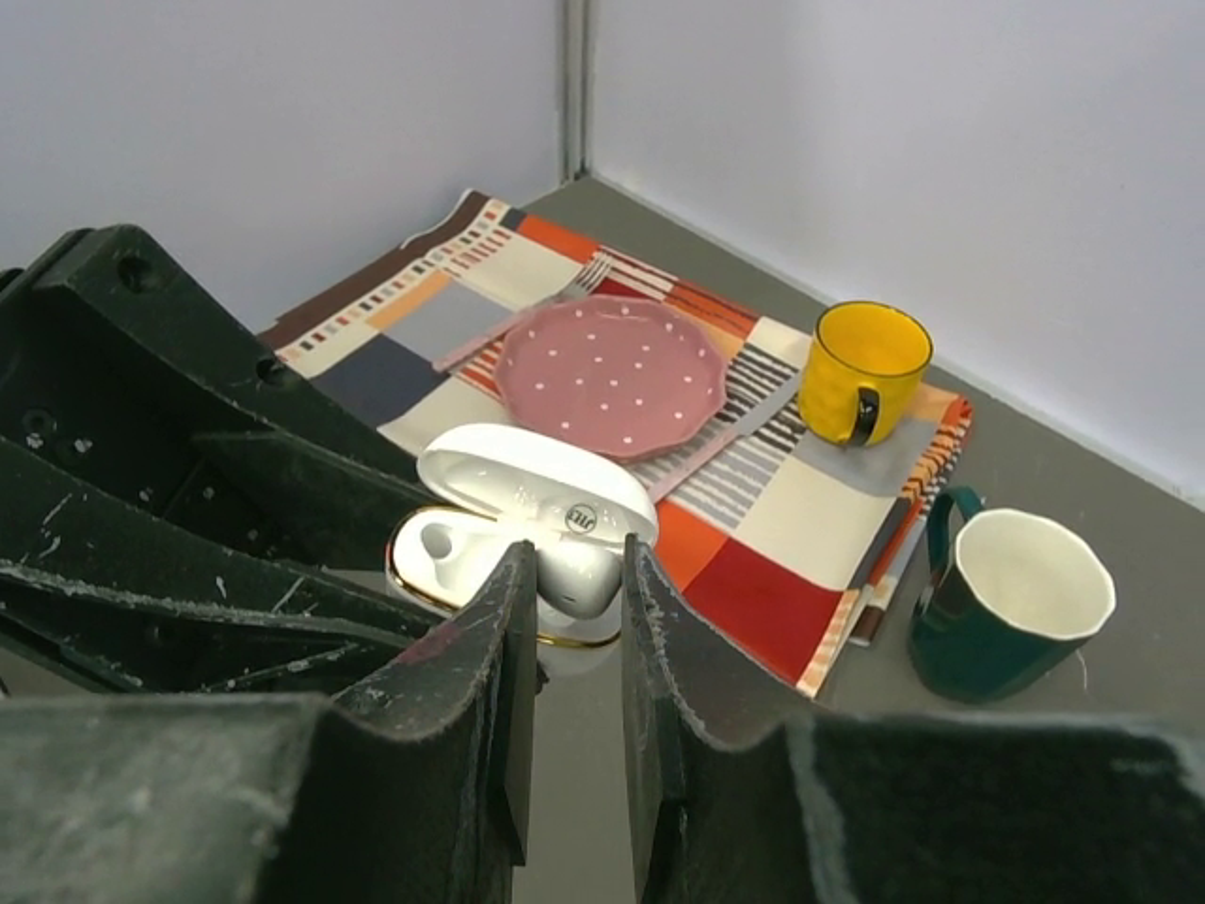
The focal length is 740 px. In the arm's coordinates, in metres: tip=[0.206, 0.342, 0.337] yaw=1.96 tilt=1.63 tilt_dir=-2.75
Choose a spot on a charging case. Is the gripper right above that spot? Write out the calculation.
Charging case: at (516, 484)
Spot straight below the gripper: (583, 558)
Error right in the picture ≈ -0.015 m
Error up in the picture ≈ 0.015 m
Picture right, in the arm's axes = (cos(yaw), sin(yaw)) = (cos(1.96), sin(1.96)) = (-0.379, 0.925)
Picture up, in the arm's axes = (-sin(yaw), cos(yaw)) = (-0.925, -0.379)
Move = error right × picture right + error up × picture up = -0.015 × (-0.379, 0.925) + 0.015 × (-0.925, -0.379) = (-0.008, -0.020) m
Goal = tip + move = (0.206, 0.342) + (-0.008, -0.020) = (0.198, 0.322) m
Length of the move = √((-0.008)² + (-0.020)²) = 0.022 m
Lined up (within 0.02 m)? 0.022 ≥ 0.02, so no
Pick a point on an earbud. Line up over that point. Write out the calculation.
Earbud: at (578, 575)
Spot straight below the gripper: (583, 558)
Error right in the picture ≈ -0.001 m
Error up in the picture ≈ -0.004 m
Picture right, in the arm's axes = (cos(yaw), sin(yaw)) = (cos(1.96), sin(1.96)) = (-0.379, 0.925)
Picture up, in the arm's axes = (-sin(yaw), cos(yaw)) = (-0.925, -0.379)
Move = error right × picture right + error up × picture up = -0.001 × (-0.379, 0.925) + (-0.004) × (-0.925, -0.379) = (0.004, 0.001) m
Goal = tip + move = (0.206, 0.342) + (0.004, 0.001) = (0.210, 0.343) m
Length of the move = √(0.004² + 0.001²) = 0.004 m
Lined up before the move (within 0.02 m)? 0.004 < 0.02, so yes
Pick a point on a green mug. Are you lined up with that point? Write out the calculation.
Green mug: at (1019, 594)
Spot straight below the gripper: (583, 558)
Error right in the picture ≈ 0.266 m
Error up in the picture ≈ 0.156 m (as if seen from straight overhead; perspective puts the point's pixel below the landing spot)
Picture right, in the arm's axes = (cos(yaw), sin(yaw)) = (cos(1.96), sin(1.96)) = (-0.379, 0.925)
Picture up, in the arm's axes = (-sin(yaw), cos(yaw)) = (-0.925, -0.379)
Move = error right × picture right + error up × picture up = 0.266 × (-0.379, 0.925) + 0.156 × (-0.925, -0.379) = (-0.245, 0.187) m
Goal = tip + move = (0.206, 0.342) + (-0.245, 0.187) = (-0.039, 0.529) m
Length of the move = √((-0.245)² + 0.187²) = 0.308 m
Lined up (within 0.02 m)? 0.308 ≥ 0.02, so no
